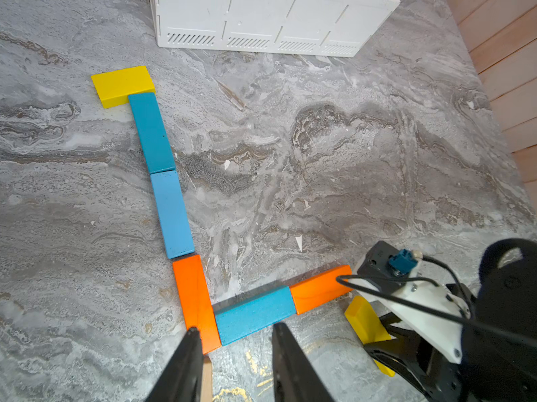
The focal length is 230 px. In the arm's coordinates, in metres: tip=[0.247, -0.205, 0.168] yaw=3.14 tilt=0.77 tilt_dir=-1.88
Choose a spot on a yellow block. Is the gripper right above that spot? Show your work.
Yellow block: pixel (118, 84)
Where the gripper would land: (197, 295)
Gap right in the image: about -0.094 m
Gap up in the image: about 0.209 m
Image right, in the arm's axes = (cos(yaw), sin(yaw)) = (cos(3.14), sin(3.14)) = (-1.000, 0.002)
Image up, in the arm's axes = (-sin(yaw), cos(yaw)) = (-0.002, -1.000)
Move = gap right * image right + gap up * image up = -0.094 * (-1.000, 0.002) + 0.209 * (-0.002, -1.000) = (0.094, -0.209) m
New position = tip + move = (0.247, -0.205) + (0.094, -0.209) = (0.341, -0.414) m
Distance to move = sqrt(0.094^2 + (-0.209)^2) = 0.229 m
Lined up (within 0.02 m)? 0.229 >= 0.02, so no
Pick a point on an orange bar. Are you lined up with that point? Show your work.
Orange bar: pixel (188, 267)
Where the gripper would land: (197, 295)
Gap right in the image: about -0.010 m
Gap up in the image: about 0.026 m
Image right, in the arm's axes = (cos(yaw), sin(yaw)) = (cos(3.14), sin(3.14)) = (-1.000, 0.002)
Image up, in the arm's axes = (-sin(yaw), cos(yaw)) = (-0.002, -1.000)
Move = gap right * image right + gap up * image up = -0.010 * (-1.000, 0.002) + 0.026 * (-0.002, -1.000) = (0.010, -0.026) m
New position = tip + move = (0.247, -0.205) + (0.010, -0.026) = (0.257, -0.231) m
Distance to move = sqrt(0.010^2 + (-0.026)^2) = 0.028 m
Lined up (within 0.02 m)? 0.028 >= 0.02, so no
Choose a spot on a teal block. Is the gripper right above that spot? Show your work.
Teal block: pixel (154, 141)
Where the gripper would land: (197, 295)
Gap right in the image: about -0.052 m
Gap up in the image: about 0.151 m
Image right, in the arm's axes = (cos(yaw), sin(yaw)) = (cos(3.14), sin(3.14)) = (-1.000, 0.002)
Image up, in the arm's axes = (-sin(yaw), cos(yaw)) = (-0.002, -1.000)
Move = gap right * image right + gap up * image up = -0.052 * (-1.000, 0.002) + 0.151 * (-0.002, -1.000) = (0.052, -0.151) m
New position = tip + move = (0.247, -0.205) + (0.052, -0.151) = (0.299, -0.356) m
Distance to move = sqrt(0.052^2 + (-0.151)^2) = 0.160 m
Lined up (within 0.02 m)? 0.160 >= 0.02, so no
